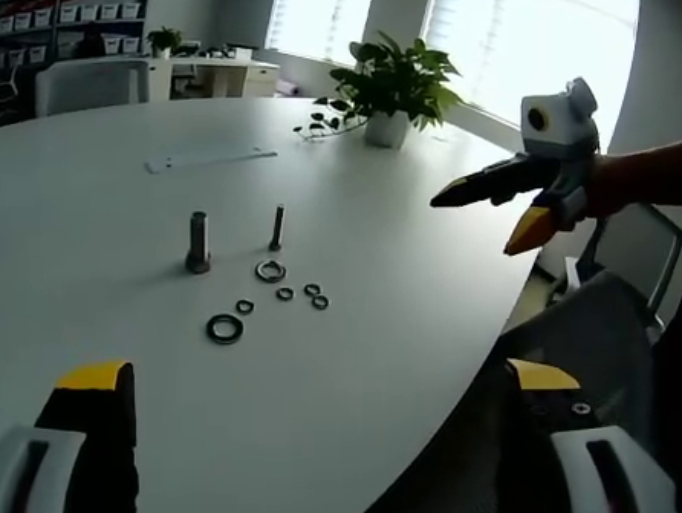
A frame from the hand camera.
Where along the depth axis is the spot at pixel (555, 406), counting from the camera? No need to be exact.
7cm
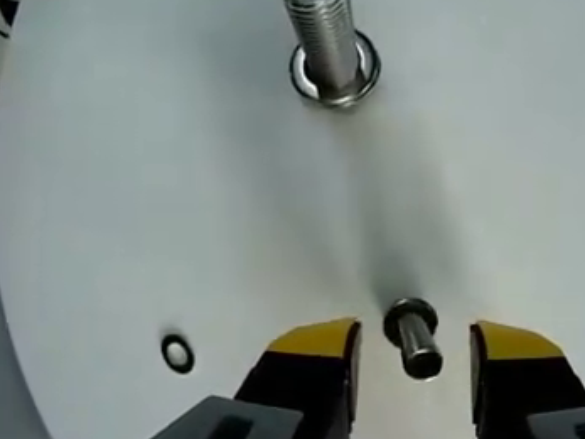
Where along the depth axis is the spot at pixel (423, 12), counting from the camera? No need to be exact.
14cm
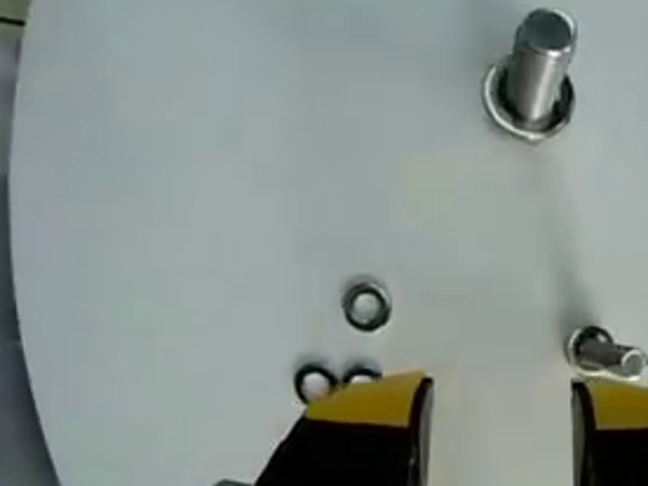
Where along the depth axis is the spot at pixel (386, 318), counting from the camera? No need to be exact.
20cm
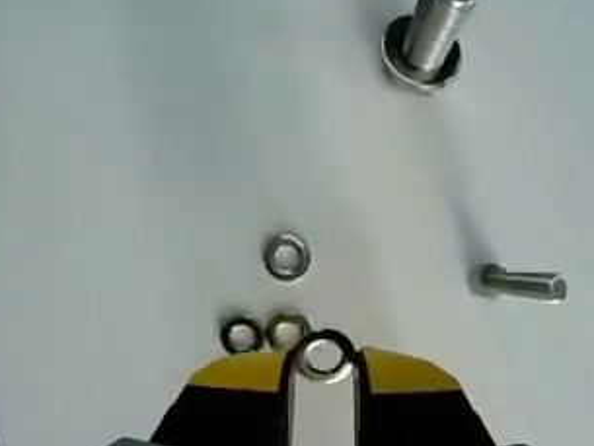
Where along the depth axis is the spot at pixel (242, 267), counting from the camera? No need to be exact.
18cm
